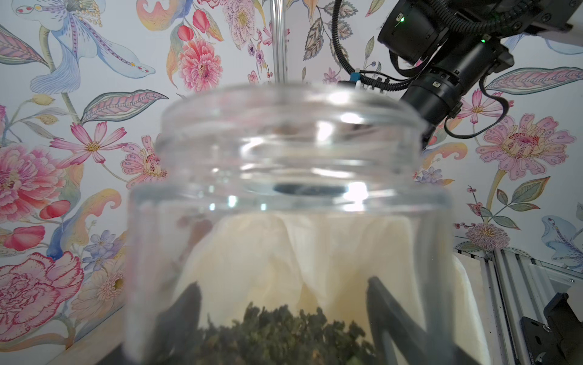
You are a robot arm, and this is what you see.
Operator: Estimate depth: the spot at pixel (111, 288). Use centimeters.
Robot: Roughly 46.4 centimeters from the viewpoint.
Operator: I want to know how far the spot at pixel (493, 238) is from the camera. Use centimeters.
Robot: Roughly 58.7 centimeters.
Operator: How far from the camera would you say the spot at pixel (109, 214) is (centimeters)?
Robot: About 43.4 centimeters.
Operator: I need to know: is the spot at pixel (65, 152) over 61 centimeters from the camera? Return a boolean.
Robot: False
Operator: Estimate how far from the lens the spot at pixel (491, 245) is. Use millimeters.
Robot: Estimated at 596 millimeters.
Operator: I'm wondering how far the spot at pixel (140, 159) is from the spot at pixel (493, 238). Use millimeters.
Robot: I get 955 millimeters.
